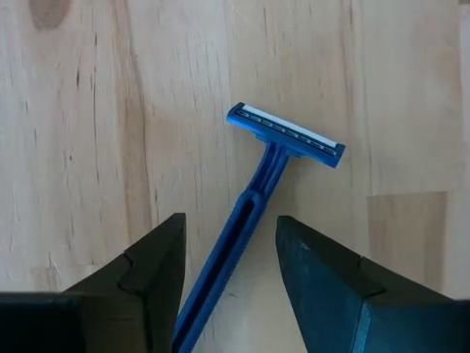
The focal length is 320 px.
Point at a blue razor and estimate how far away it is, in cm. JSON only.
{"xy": [291, 140], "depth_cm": 10.7}
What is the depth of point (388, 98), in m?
0.121
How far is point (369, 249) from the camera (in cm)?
12.3
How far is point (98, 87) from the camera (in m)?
0.123
